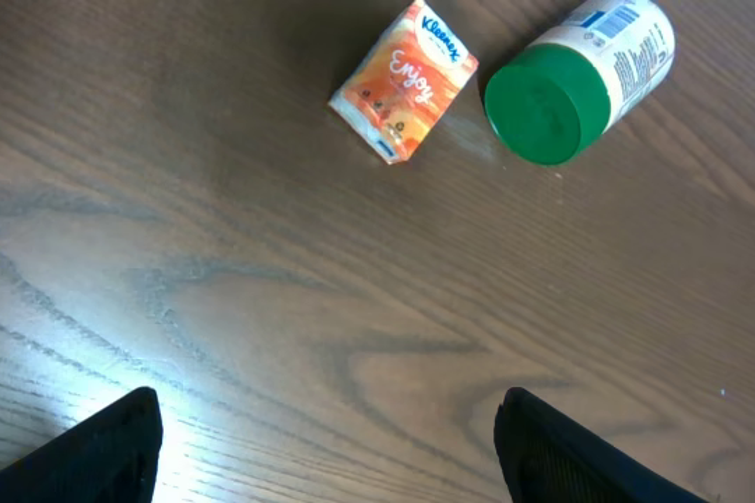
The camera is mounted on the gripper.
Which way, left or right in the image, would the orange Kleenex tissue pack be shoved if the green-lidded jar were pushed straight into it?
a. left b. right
a. left
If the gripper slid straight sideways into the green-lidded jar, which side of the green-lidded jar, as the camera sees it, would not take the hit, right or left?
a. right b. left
a. right
